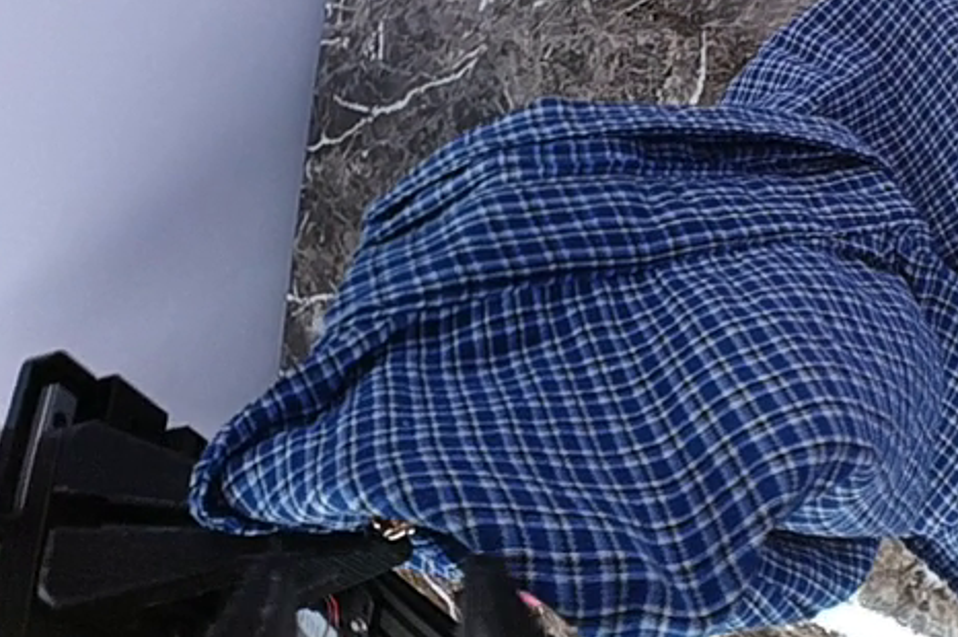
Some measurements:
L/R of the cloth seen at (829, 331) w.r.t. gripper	right
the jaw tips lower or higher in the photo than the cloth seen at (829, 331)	lower
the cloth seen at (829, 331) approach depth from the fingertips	3.8 cm
